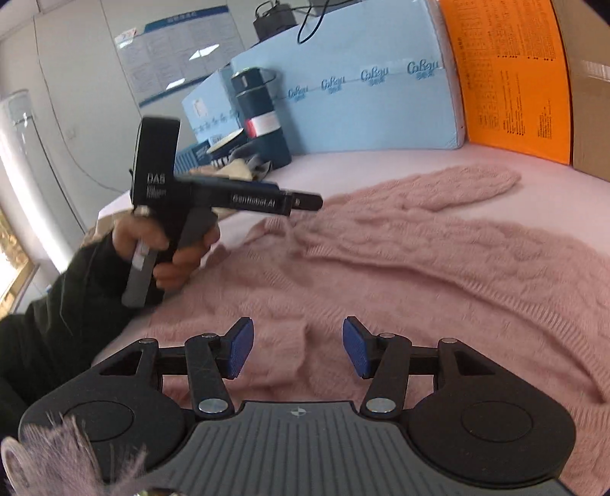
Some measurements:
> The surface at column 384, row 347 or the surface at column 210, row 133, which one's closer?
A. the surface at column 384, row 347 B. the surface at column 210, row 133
A
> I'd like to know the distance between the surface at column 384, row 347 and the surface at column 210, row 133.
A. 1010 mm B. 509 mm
A
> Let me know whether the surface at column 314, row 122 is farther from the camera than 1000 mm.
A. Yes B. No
B
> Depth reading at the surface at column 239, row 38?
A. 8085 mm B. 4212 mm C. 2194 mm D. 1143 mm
C
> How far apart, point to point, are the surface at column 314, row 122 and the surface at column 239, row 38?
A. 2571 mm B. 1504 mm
A
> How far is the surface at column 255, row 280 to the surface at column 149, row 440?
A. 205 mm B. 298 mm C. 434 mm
A
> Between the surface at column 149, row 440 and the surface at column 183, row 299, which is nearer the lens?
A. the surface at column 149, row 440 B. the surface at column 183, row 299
A
